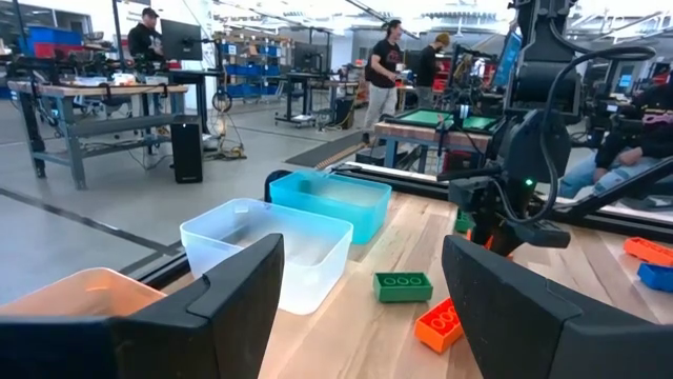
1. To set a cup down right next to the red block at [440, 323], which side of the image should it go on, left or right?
right
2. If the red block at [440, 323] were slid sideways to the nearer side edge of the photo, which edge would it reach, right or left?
right
